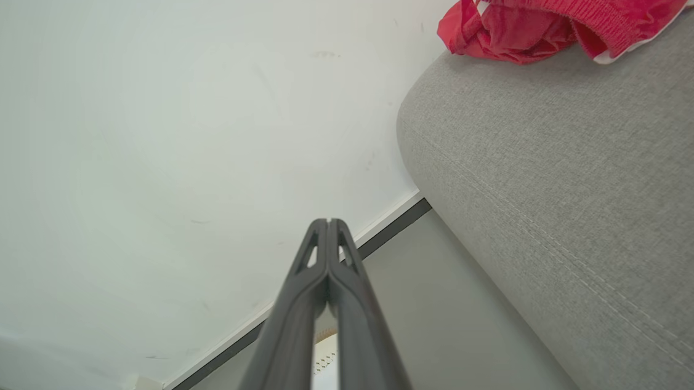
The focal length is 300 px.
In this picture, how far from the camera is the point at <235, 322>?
80.0 cm

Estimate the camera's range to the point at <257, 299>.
77.4 cm

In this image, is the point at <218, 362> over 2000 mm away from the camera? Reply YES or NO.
NO

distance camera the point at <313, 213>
67.9 cm

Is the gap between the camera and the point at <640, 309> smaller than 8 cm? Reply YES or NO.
NO

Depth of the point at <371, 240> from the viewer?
74.5 cm

